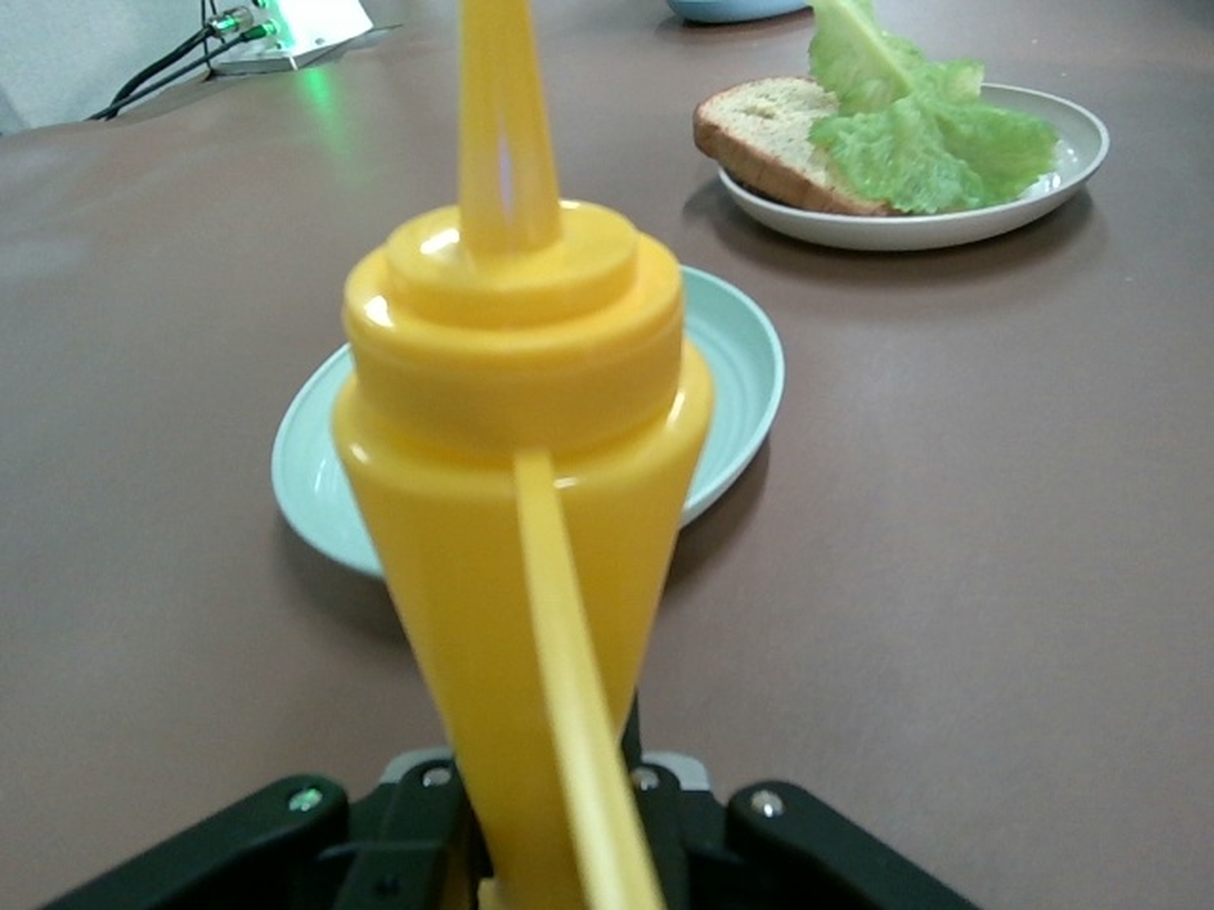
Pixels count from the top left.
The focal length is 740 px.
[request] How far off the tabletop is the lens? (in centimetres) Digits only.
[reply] 18.9
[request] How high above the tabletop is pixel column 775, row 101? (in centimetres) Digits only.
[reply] 4.5
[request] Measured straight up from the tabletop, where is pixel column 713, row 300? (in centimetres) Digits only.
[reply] 2.2
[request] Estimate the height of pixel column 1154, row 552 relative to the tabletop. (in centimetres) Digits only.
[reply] 0.0
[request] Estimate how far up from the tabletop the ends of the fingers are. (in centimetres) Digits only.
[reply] 3.8
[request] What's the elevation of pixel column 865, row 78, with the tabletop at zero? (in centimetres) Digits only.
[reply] 5.5
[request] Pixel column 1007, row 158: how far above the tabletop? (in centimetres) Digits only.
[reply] 2.8
